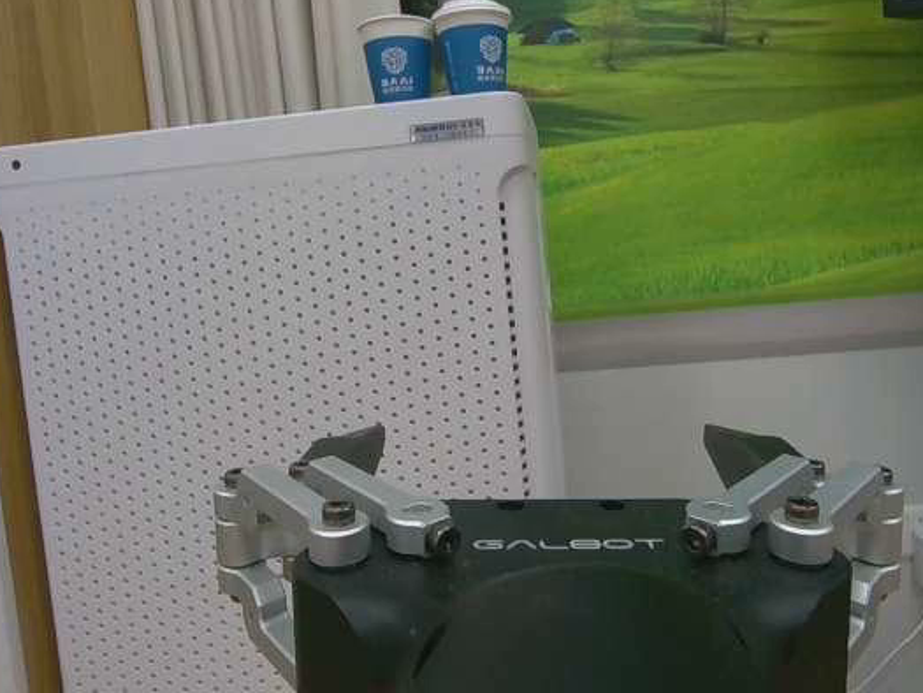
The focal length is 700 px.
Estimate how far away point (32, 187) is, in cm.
69.6
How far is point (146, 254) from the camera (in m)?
0.689
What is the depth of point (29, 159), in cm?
69.4
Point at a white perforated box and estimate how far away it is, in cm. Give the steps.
Location: (239, 292)
Edges: (30, 431), (551, 373)
Span in the image = sqrt((551 - 30)**2 + (431 - 373)**2) = 524 px
Actual span ~ 54.7 cm
Distance from the camera = focal length * actual span / span in the image = 700 * 54.7 / 524 = 73.1 cm
